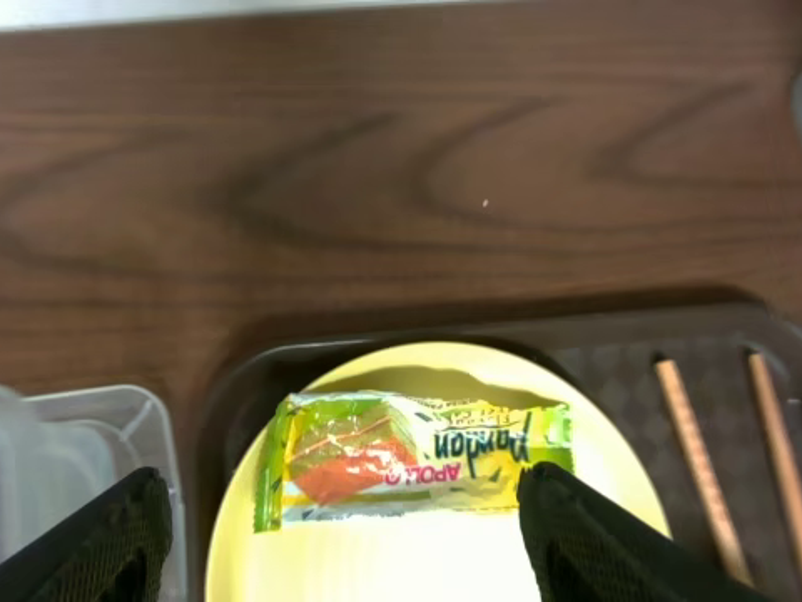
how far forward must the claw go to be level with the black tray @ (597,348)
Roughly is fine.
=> 6 inches.
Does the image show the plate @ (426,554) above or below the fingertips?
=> In the image, the plate @ (426,554) is below the fingertips.
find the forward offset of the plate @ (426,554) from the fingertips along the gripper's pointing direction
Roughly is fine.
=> 3 inches.
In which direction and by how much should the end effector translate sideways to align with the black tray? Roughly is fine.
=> Right: 5 inches.
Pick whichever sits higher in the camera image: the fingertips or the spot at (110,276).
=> The spot at (110,276) is higher in the camera image.
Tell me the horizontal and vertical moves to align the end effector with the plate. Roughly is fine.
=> Right: 1 inch, then down: 5 inches.
